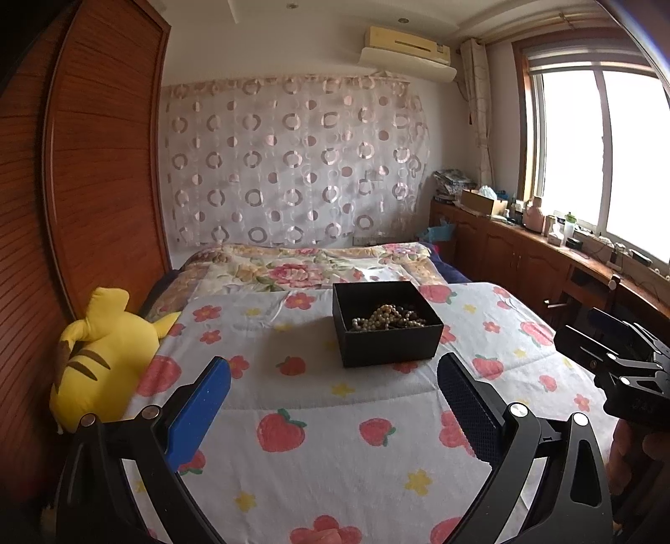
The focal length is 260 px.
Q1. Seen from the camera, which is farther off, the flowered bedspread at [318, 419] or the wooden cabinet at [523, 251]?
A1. The wooden cabinet.

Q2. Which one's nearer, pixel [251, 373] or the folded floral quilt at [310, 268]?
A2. The nearer one is pixel [251, 373].

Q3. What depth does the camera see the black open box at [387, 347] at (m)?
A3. 0.301 m, roughly.

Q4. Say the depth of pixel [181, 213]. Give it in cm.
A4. Maybe 185.8 cm.

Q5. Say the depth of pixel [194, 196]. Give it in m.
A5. I'd say 1.828 m.

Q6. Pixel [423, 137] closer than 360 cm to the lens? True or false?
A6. True

